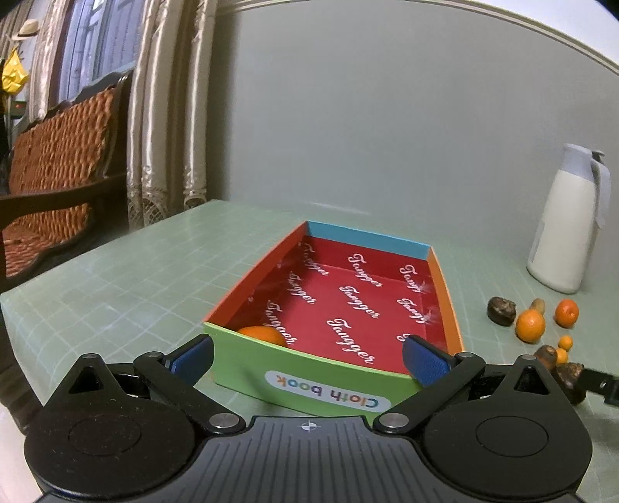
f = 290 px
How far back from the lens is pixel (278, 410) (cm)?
From the lens, pixel (278, 410) is about 17.2 centimeters away.

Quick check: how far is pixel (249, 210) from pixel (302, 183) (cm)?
A string stretched from pixel (249, 210) to pixel (302, 183) would measure 13.2 centimeters.

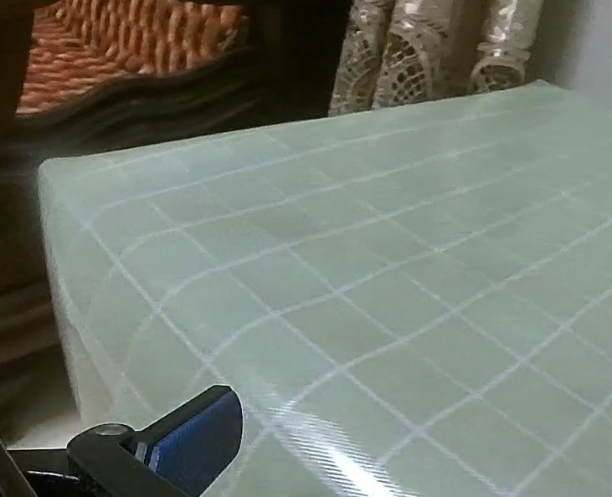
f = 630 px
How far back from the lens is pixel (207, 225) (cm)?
From the lens, pixel (207, 225) is about 27.9 centimeters away.

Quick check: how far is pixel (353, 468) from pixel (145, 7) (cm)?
A string stretched from pixel (353, 468) to pixel (145, 7) would measure 90.0 centimeters.

